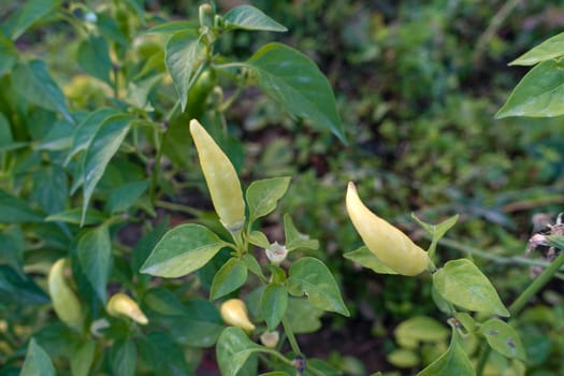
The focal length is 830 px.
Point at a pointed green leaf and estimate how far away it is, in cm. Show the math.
Position in the image: (297, 85)
Edges: (258, 51), (345, 140)
Span in the image = sqrt((345 - 258)^2 + (140 - 51)^2) = 124 px
True span ≈ 6.3 cm
Depth = focal length * true span / span in the image = 830 * 6.3 / 124 = 42.2 cm
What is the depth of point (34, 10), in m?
0.482
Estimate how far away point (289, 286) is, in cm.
37.7
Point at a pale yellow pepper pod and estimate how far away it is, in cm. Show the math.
Position in the image: (219, 178)
Edges: (196, 119), (240, 229)
Span in the image = sqrt((240 - 196)^2 + (229 - 119)^2) = 118 px
True span ≈ 5.3 cm
Depth = focal length * true span / span in the image = 830 * 5.3 / 118 = 37.3 cm
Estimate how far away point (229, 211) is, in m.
0.383
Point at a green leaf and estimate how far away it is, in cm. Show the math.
Position in the image: (102, 153)
Edges: (83, 217), (119, 115)
Span in the image = sqrt((119 - 83)^2 + (217 - 115)^2) = 108 px
True span ≈ 5.3 cm
Depth = focal length * true span / span in the image = 830 * 5.3 / 108 = 40.7 cm
